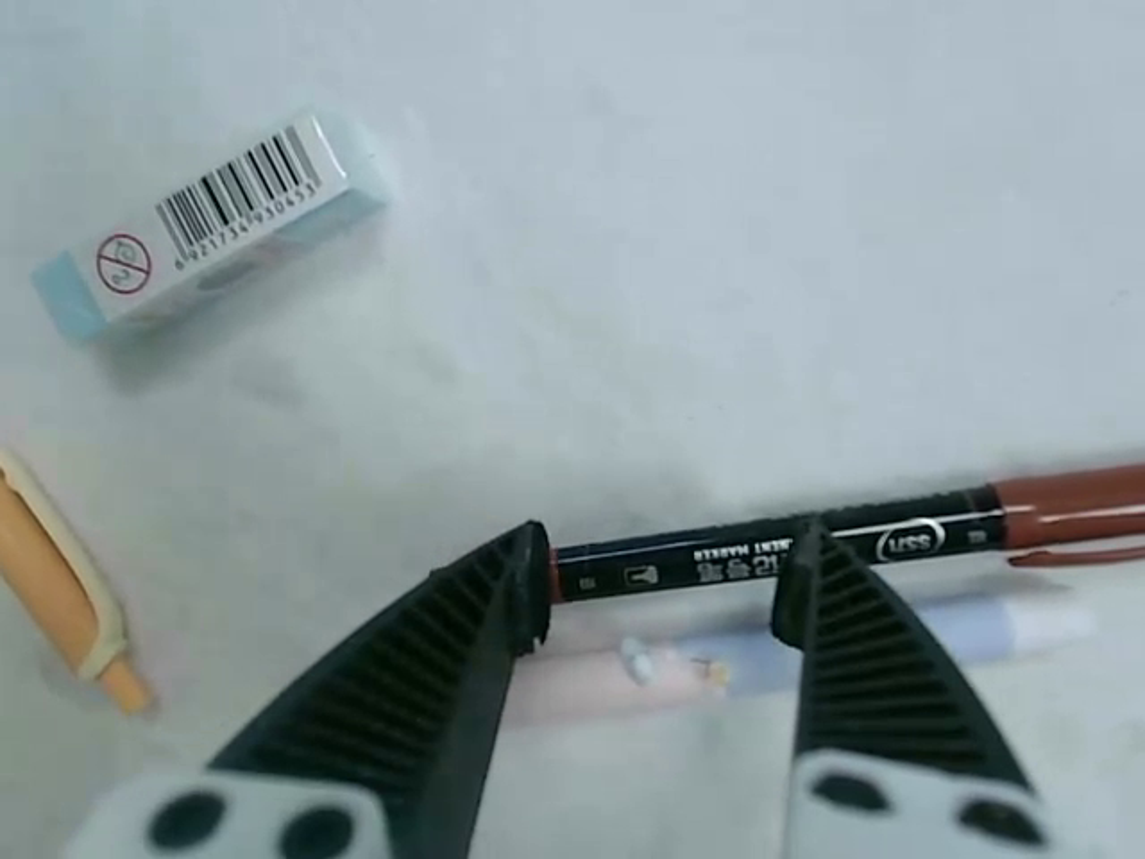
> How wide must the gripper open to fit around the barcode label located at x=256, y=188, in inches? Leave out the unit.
0.4
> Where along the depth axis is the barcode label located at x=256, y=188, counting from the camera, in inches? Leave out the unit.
5.2
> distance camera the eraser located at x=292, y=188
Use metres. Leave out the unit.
0.131
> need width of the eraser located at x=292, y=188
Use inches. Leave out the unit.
0.7
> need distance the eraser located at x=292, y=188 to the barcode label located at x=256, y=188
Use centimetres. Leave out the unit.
0.6
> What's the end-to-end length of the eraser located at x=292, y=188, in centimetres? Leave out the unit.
6.1
